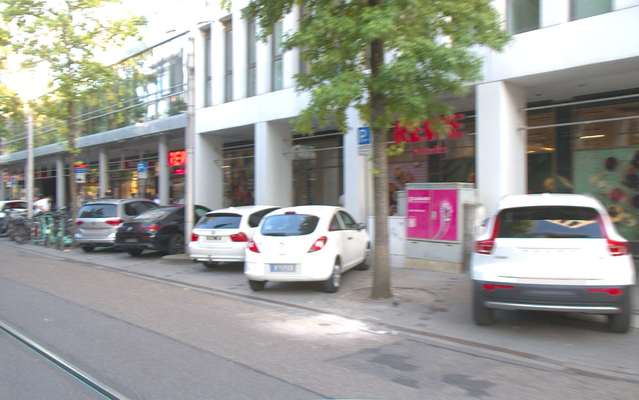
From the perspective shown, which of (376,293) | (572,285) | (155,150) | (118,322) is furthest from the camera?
(155,150)

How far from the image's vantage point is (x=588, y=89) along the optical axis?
1282 cm

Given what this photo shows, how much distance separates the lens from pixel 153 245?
15.3 m

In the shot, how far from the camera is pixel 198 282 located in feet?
37.2

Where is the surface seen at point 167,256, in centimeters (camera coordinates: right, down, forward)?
(-402, 143, 1459)

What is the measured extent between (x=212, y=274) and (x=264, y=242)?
3078mm

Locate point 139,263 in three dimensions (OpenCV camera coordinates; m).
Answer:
(-4.81, 1.62, 14.72)

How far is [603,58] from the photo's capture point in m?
9.84

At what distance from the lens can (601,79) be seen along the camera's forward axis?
461 inches

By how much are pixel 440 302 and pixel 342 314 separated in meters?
1.64

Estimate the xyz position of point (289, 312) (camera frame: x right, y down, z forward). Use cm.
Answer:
(-45, 160, 821)

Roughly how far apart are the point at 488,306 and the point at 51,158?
33772 millimetres

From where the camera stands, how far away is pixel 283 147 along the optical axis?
1753 centimetres

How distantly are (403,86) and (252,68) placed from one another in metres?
11.0

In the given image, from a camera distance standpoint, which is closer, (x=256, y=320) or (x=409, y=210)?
(x=256, y=320)

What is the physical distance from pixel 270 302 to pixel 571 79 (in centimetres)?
765

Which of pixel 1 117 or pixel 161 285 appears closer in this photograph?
pixel 161 285

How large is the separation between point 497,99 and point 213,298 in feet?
22.6

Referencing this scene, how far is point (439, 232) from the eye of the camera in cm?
1162

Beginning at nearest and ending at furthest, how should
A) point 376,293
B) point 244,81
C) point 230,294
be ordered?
point 376,293, point 230,294, point 244,81

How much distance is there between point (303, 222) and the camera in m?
9.67

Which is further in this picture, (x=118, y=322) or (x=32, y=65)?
(x=32, y=65)

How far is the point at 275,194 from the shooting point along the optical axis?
17319 mm
